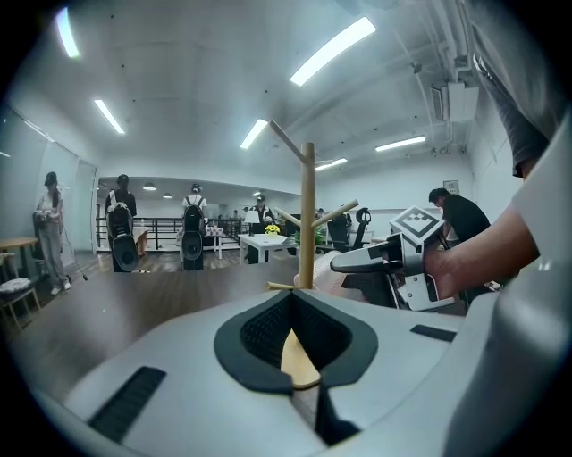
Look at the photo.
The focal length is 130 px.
Question: Along the viewing direction, how far away is point (172, 283)? Give it in m.
Answer: 0.37 metres

Question: Along the viewing direction, how far away is point (357, 192)? Give it in m.
Answer: 4.68 metres

Question: Along the viewing direction, how far away is point (211, 248)? Give it in m.
Answer: 3.70 metres

Question: Along the viewing direction, how far away is point (267, 115)? Give it in m.
Answer: 2.78 metres

Question: Along the viewing direction, how far away is point (323, 143)? Give it in m.
Answer: 3.72 metres

Question: Along the viewing direction, how far away is point (296, 101)? Give it in m.
Answer: 2.30 metres

